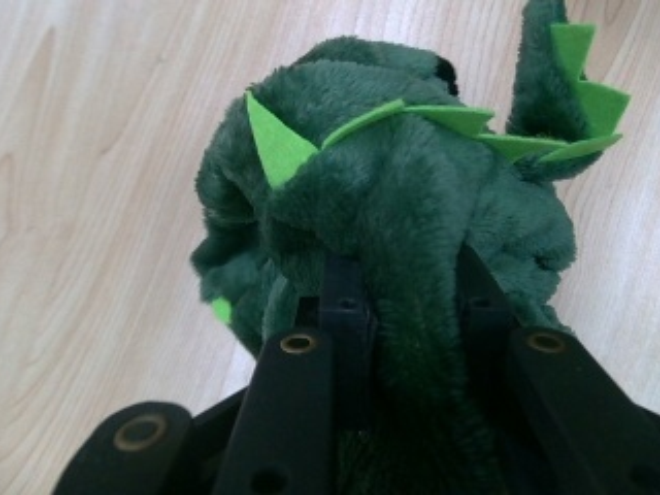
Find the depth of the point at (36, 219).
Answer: 242mm
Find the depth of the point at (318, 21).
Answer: 229mm
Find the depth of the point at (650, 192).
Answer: 209mm
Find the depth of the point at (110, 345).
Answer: 235mm
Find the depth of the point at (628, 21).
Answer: 213mm
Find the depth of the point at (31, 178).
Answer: 243mm
